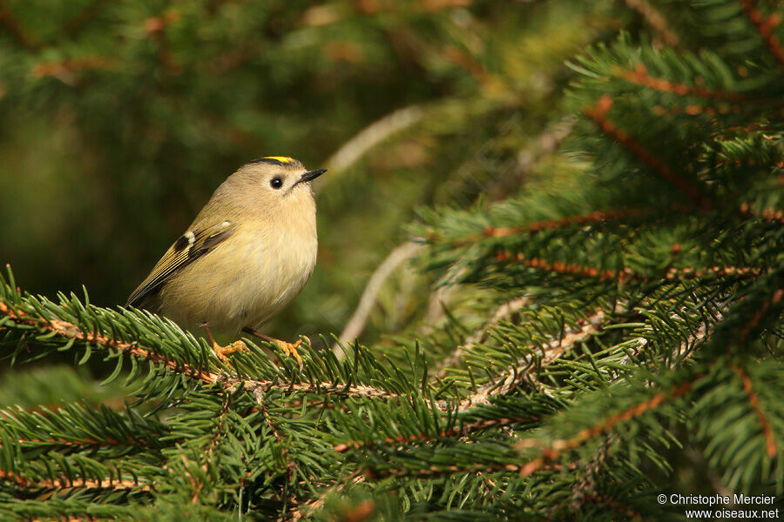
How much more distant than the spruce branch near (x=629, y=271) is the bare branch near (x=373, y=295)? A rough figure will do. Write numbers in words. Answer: Eighty-nine millimetres.
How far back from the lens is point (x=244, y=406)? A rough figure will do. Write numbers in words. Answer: Two hundred fifty-two millimetres.
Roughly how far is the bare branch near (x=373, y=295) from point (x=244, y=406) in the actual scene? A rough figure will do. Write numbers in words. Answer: Ninety-eight millimetres.
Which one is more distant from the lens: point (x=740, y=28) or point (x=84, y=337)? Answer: Point (x=84, y=337).
